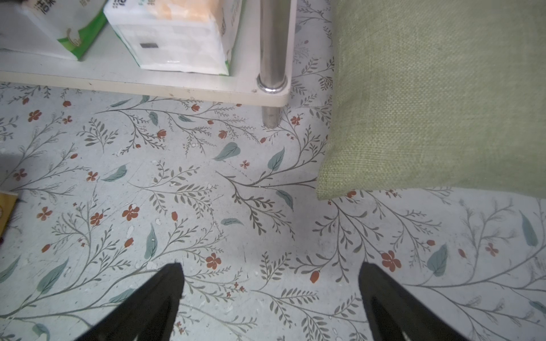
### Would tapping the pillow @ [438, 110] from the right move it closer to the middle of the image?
yes

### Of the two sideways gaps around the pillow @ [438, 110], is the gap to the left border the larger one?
yes

